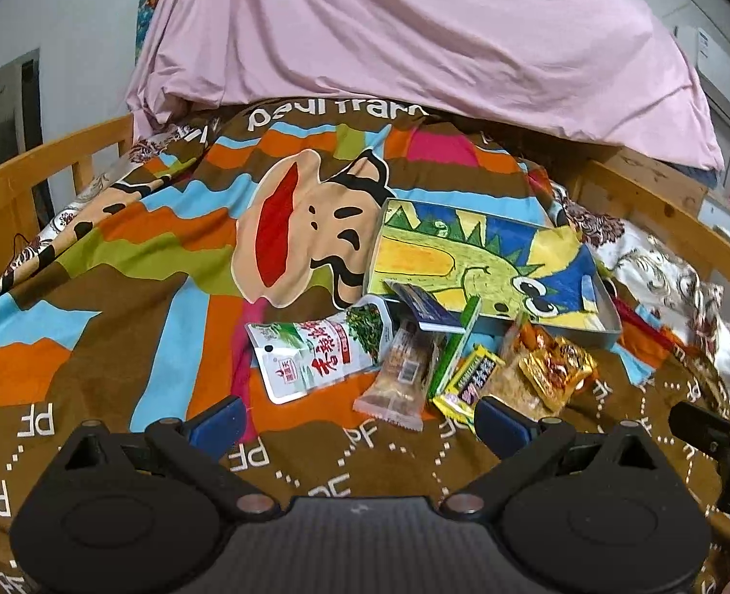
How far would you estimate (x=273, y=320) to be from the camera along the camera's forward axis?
36.5 cm

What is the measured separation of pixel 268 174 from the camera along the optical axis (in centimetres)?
54.1

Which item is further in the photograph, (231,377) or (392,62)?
(392,62)

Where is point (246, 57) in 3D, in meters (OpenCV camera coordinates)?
(-0.287, -0.594, 0.704)

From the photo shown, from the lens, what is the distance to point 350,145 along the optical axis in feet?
2.020

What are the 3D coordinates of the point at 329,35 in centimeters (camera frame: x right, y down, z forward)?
(-8.0, -61.7, 67.5)

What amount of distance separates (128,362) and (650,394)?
0.542 metres

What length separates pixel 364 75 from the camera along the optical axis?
0.684 metres

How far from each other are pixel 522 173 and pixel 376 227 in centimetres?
36.5

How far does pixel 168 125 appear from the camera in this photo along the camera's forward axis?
2.270 feet

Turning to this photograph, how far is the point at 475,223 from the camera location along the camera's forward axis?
0.580 metres

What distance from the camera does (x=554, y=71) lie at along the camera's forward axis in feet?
1.951

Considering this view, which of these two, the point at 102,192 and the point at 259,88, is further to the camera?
the point at 259,88

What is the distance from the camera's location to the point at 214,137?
60.8 cm

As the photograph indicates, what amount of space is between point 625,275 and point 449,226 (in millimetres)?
315

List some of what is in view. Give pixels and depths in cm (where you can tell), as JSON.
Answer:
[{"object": "clear wafer packet", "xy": [401, 378]}, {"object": "dinosaur tray", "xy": [604, 310], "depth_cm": 43.3}, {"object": "dark packet", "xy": [425, 305], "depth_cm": 36.0}, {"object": "green stick", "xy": [452, 346], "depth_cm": 34.4}, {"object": "blanket", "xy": [117, 315], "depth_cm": 26.2}, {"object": "white pouch", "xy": [315, 356], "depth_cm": 31.5}]

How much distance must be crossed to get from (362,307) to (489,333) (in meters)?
0.158

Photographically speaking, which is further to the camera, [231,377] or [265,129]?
[265,129]
